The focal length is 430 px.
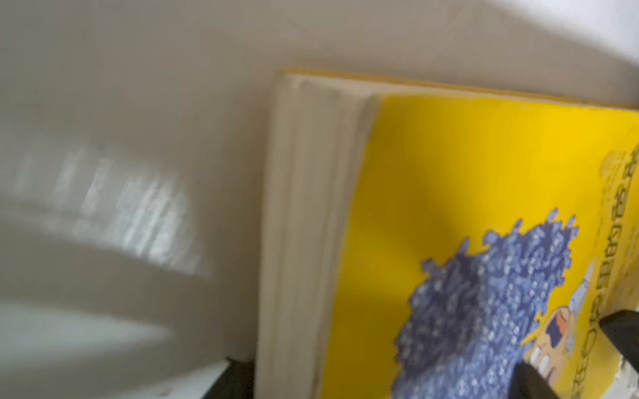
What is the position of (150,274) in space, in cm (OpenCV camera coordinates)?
(-3.2, 1.3, 9.1)

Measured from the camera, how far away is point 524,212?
0.323 ft

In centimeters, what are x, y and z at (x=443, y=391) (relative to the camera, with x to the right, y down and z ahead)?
(2.9, 4.1, 10.1)

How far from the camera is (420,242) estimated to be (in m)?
0.076

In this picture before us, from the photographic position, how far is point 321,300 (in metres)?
0.068

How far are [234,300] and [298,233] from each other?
0.137 ft

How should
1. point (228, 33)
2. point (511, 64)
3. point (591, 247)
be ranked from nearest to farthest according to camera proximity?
point (228, 33)
point (511, 64)
point (591, 247)

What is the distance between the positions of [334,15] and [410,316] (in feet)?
0.182

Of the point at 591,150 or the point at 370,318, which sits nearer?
the point at 370,318

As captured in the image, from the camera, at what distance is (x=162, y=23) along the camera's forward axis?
0.068 m

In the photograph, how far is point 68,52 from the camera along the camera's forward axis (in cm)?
6.5

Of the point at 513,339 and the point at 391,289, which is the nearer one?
the point at 391,289

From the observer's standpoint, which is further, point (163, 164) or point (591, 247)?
point (591, 247)

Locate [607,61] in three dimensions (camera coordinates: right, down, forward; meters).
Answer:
(0.109, -0.048, 0.143)

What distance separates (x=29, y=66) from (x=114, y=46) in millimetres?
10

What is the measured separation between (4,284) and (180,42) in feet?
0.150

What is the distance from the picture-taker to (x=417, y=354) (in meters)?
0.088

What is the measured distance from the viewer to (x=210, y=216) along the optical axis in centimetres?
9.1

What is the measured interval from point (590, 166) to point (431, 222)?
72mm

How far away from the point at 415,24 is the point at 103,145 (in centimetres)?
6.4

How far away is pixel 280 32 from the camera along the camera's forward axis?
0.077 meters

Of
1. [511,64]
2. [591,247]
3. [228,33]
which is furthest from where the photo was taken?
[591,247]

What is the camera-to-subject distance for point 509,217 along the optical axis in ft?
0.308
